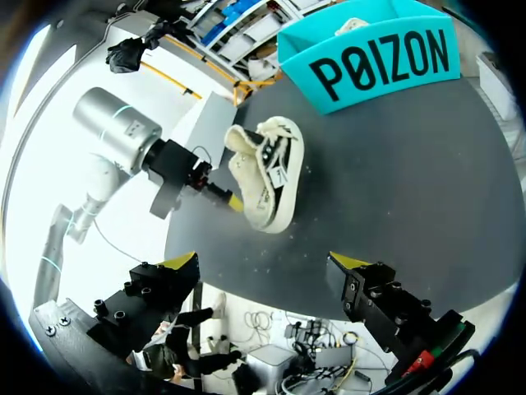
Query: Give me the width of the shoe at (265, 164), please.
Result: roughly 122mm
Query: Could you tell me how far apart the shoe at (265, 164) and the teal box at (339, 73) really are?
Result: roughly 222mm
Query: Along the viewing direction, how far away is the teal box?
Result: roughly 239mm
